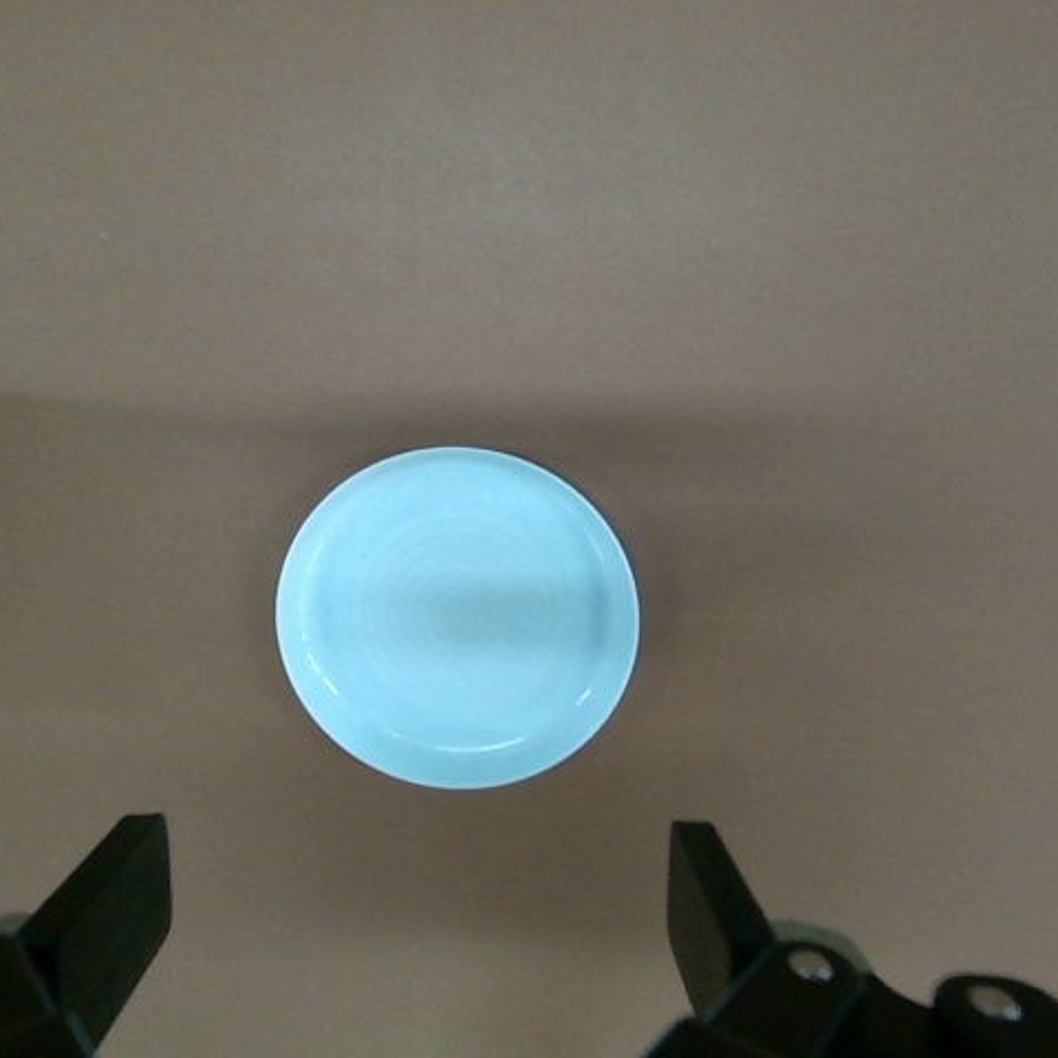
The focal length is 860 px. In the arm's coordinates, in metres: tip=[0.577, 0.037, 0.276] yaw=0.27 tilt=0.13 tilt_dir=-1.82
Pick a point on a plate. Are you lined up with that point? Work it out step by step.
Plate: at (459, 616)
Going straight down, the gripper lands at: (492, 525)
Gap right in the image: about -0.018 m
Gap up in the image: about -0.049 m
Image right, in the arm's axes = (cos(yaw), sin(yaw)) = (cos(0.27), sin(0.27)) = (0.964, 0.267)
Image up, in the arm's axes = (-sin(yaw), cos(yaw)) = (-0.267, 0.964)
Move = gap right * image right + gap up * image up = -0.018 * (0.964, 0.267) + (-0.049) * (-0.267, 0.964) = (-0.004, -0.052) m
Goal = tip + move = (0.577, 0.037) + (-0.004, -0.052) = (0.573, -0.015) m
Length of the move = sqrt((-0.004)^2 + (-0.052)^2) = 0.052 m
Lined up (within 0.02 m)? 0.052 >= 0.02, so no
